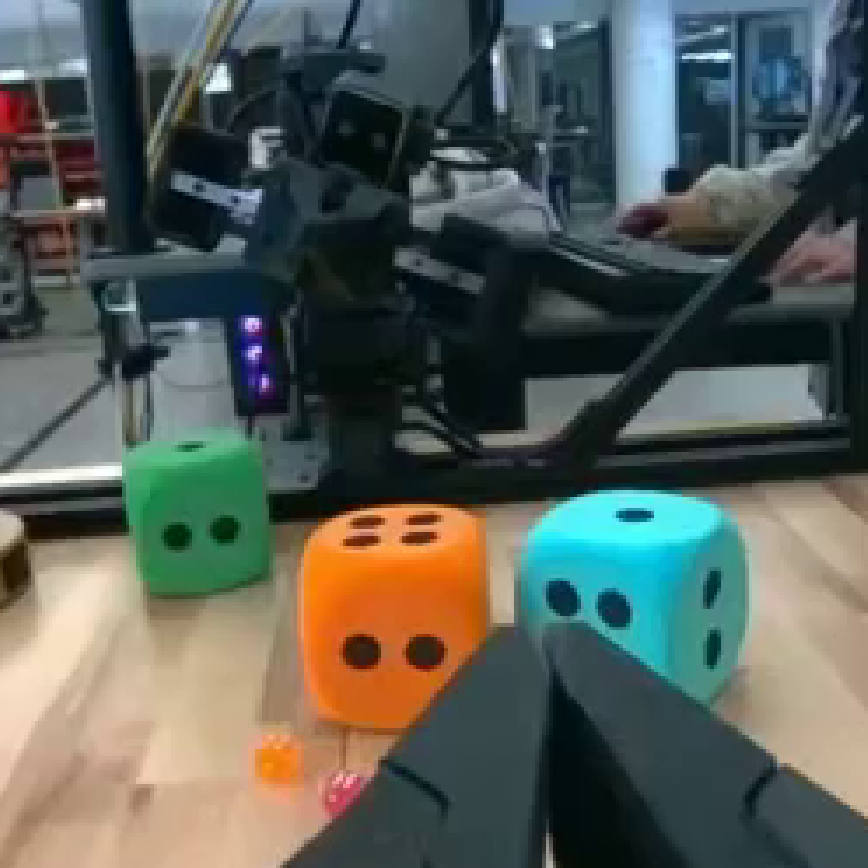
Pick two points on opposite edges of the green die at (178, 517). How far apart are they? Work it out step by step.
Physical size ~ 7.7 cm
Opposite edges: (131, 524), (266, 506)
Size in the image = sqrt((266 - 131)**2 + (524 - 506)**2) = 136 px
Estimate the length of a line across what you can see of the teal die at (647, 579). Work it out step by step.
Physical size ~ 10.2 cm
Opposite edges: (533, 535), (746, 617)
Size in the image = sqrt((746 - 533)**2 + (617 - 535)**2) = 228 px
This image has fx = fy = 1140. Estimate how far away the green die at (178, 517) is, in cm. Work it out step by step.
Distance = focal length * physical size / size in the image = 1140 * 7.7 / 136 = 64.5 cm
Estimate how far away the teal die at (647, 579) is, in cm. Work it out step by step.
Distance = focal length * physical size / size in the image = 1140 * 10.2 / 228 = 51.0 cm
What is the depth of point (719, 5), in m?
4.48
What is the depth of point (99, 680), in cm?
56.2
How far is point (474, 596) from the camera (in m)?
0.49
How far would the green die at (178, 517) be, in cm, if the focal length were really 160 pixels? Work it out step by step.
Distance = focal length * physical size / size in the image = 160 * 7.7 / 136 = 9.1 cm
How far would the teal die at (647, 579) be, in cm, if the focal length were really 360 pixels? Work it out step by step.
Distance = focal length * physical size / size in the image = 360 * 10.2 / 228 = 16.1 cm
